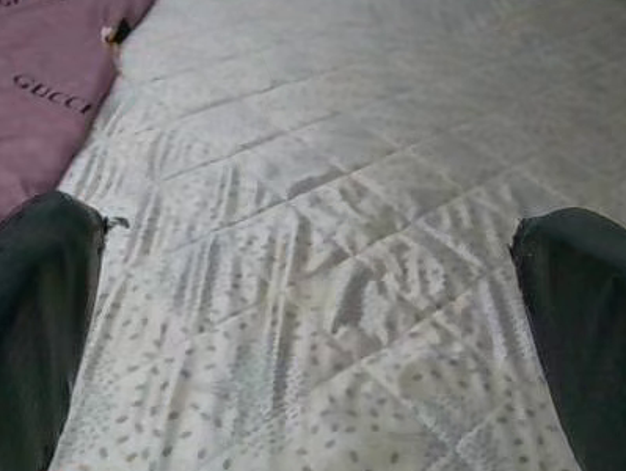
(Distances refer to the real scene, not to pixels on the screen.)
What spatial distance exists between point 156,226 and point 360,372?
0.798ft

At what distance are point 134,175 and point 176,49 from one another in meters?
0.30

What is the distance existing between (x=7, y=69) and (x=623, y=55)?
1.02 meters

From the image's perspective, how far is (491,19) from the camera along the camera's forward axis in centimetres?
119.2

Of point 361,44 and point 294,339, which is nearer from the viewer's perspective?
point 294,339

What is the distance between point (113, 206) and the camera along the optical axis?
2.091 feet

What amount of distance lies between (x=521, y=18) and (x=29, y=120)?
0.94 m

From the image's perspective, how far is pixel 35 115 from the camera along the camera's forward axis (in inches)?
26.87

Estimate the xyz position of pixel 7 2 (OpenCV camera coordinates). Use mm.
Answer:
(-432, -328, 857)

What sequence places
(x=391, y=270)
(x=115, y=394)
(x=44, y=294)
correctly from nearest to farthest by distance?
(x=44, y=294) → (x=115, y=394) → (x=391, y=270)

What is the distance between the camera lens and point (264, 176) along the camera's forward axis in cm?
71.5

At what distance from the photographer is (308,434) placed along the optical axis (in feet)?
1.62

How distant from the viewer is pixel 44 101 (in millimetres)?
705

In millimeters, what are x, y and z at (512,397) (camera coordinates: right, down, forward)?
(164, 134, 555)

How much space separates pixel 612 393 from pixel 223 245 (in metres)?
0.56

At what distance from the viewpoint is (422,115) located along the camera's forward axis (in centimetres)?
88.0

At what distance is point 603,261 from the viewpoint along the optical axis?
8.2cm

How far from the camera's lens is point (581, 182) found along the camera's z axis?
0.83 meters

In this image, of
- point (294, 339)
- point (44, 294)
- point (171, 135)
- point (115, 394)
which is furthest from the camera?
point (171, 135)

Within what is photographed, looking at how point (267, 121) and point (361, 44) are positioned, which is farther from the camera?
point (361, 44)

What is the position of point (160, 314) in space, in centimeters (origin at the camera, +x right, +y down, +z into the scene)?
(-13.1, 6.8, 54.8)

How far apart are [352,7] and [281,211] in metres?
0.59

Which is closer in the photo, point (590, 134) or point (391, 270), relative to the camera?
point (391, 270)
